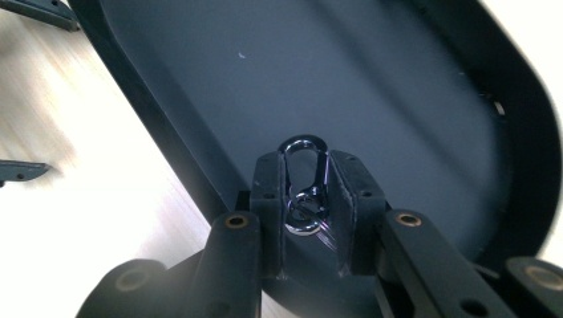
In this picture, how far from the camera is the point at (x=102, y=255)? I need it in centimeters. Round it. About 17 centimeters
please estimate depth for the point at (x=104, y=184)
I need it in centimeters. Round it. About 17 centimeters
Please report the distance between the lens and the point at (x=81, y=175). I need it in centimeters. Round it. About 18 centimeters
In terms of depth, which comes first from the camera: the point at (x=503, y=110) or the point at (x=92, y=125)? The point at (x=503, y=110)
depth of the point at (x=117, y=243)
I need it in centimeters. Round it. About 17 centimeters
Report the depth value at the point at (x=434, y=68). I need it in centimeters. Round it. About 15 centimeters
